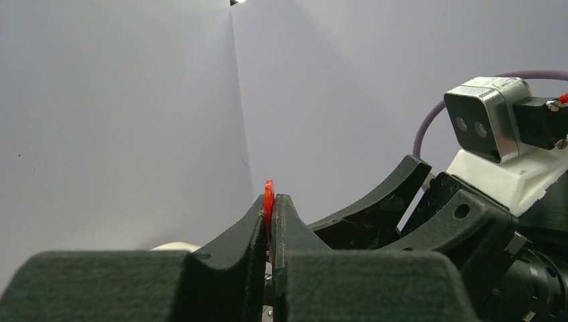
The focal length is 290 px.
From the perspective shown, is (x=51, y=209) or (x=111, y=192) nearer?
(x=51, y=209)

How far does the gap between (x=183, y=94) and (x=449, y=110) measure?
73.6 centimetres

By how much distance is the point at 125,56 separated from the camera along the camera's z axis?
25.25 inches

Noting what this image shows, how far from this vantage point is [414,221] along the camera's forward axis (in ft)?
0.609

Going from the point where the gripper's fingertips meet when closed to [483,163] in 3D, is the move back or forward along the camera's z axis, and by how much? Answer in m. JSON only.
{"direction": "forward", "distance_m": 0.021}

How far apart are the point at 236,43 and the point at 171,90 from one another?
364 millimetres

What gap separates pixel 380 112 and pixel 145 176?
62.0 cm

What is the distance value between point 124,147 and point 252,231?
2.157 ft

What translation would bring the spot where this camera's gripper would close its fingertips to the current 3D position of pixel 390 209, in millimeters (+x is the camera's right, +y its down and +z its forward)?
(75, 11, 40)

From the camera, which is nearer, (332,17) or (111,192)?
(111,192)

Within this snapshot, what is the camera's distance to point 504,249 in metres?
0.132

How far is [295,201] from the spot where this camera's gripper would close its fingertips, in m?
0.812

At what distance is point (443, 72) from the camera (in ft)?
2.255

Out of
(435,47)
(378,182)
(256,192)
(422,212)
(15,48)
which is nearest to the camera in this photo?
(422,212)

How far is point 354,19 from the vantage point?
78.1 cm

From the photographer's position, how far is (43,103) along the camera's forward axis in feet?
1.692

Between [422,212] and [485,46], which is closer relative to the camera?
[422,212]

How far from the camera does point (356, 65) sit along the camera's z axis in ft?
2.604

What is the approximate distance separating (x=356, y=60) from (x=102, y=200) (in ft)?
2.320

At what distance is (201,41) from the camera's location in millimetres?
848

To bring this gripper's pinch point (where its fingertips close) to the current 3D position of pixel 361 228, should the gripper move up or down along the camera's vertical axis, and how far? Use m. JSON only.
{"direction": "down", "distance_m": 0.023}

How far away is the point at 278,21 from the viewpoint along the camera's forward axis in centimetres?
90.6

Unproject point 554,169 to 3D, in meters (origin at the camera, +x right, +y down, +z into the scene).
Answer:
(0.140, 0.002, 0.150)

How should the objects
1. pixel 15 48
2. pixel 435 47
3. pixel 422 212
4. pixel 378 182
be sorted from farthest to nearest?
pixel 378 182
pixel 435 47
pixel 15 48
pixel 422 212

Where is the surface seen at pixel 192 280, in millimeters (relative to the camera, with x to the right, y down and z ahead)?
(-12, 14, 36)

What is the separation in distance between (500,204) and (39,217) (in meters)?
0.669

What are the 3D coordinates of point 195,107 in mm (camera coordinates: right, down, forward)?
(-260, -164, 830)
